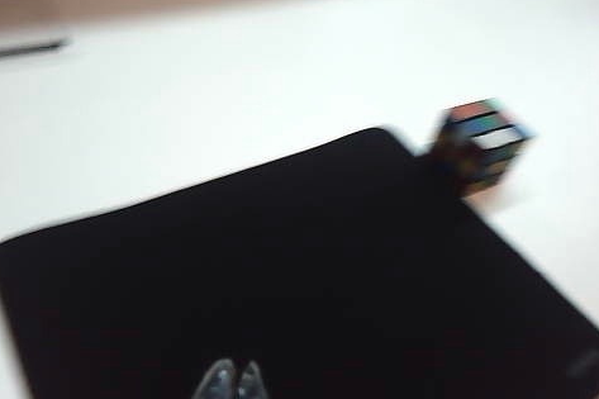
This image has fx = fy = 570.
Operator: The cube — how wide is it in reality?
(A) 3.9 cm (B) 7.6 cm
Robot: B
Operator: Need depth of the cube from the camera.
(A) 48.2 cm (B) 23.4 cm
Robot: A
